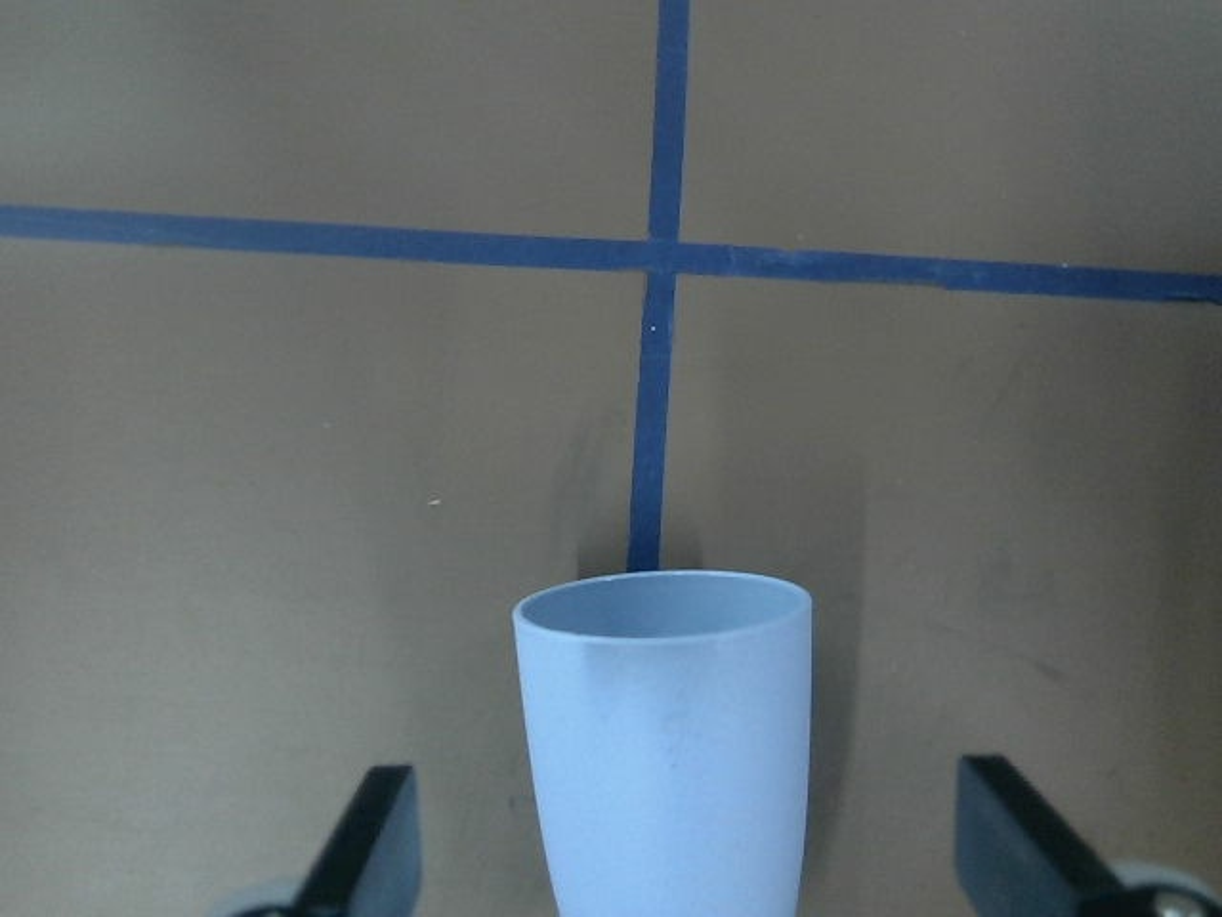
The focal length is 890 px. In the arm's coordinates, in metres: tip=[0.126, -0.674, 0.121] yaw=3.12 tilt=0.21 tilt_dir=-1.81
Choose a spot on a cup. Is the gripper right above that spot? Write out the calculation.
Cup: pixel (667, 746)
Going straight down, the gripper lands at: (661, 732)
Error right in the picture ≈ 0.001 m
Error up in the picture ≈ -0.003 m
Picture right, in the arm's axes = (cos(yaw), sin(yaw)) = (cos(3.12), sin(3.12)) = (-1.000, 0.022)
Picture up, in the arm's axes = (-sin(yaw), cos(yaw)) = (-0.022, -1.000)
Move = error right * picture right + error up * picture up = 0.001 * (-1.000, 0.022) + (-0.003) * (-0.022, -1.000) = (-0.001, 0.003) m
Target = tip + move = (0.126, -0.674) + (-0.001, 0.003) = (0.125, -0.671) m
Distance to move = sqrt((-0.001)^2 + 0.003^2) = 0.003 m
Lined up (within 0.02 m)? 0.003 < 0.02, so yes
